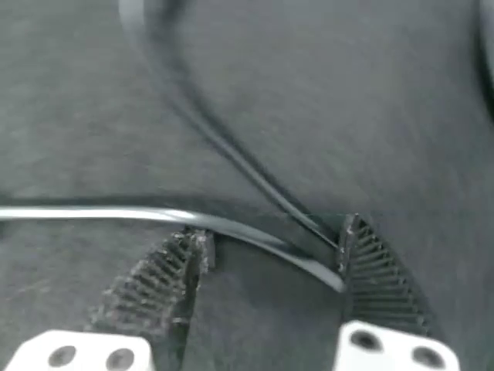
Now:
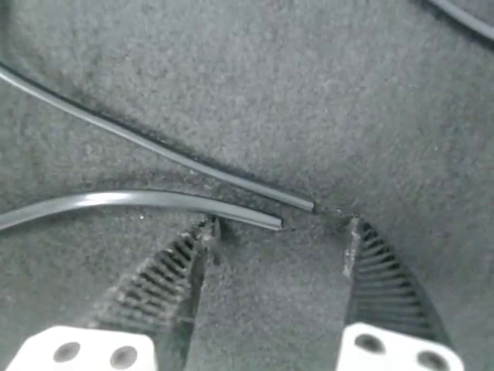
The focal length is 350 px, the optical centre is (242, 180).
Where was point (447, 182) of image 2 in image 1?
[481, 286]
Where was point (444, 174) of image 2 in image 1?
[482, 279]
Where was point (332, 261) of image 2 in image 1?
hidden
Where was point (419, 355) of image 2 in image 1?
on the gripper
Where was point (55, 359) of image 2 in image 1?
on the gripper
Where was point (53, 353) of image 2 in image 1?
on the gripper
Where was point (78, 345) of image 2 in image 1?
on the gripper
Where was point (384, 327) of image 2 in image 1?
on the gripper
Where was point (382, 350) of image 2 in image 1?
on the gripper
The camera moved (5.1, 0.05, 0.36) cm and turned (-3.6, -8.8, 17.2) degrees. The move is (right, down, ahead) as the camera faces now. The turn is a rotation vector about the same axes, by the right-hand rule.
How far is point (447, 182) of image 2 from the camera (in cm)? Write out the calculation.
Same point in image 1: (481, 286)
Lens distortion: small
Corrected for the turn = (481, 286) rotated by (3.6, 8.8, -17.2) degrees = (587, 183)
Parallax in x = 587 - 447 = 140 px
Pixels from centre = 587 - 242 = 345 px
Depth = (focal length * move right - pixels from centre * move ahead) / parallax = (350 * 5.1 - 345 * 0.36) / 140 = (1785 - 124.2) / 140 = 1660.8 / 140 = 11.9 cm
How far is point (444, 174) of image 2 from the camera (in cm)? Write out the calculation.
Same point in image 1: (482, 279)
Lens distortion: small
Corrected for the turn = (482, 279) rotated by (3.6, 8.8, -17.2) degrees = (586, 175)
Parallax in x = 586 - 444 = 142 px
Pixels from centre = 586 - 242 = 344 px
Depth = (focal length * move right - pixels from centre * move ahead) / parallax = (350 * 5.1 - 344 * 0.36) / 142 = (1785 - 123.84) / 142 = 1661.16 / 142 = 11.7 cm
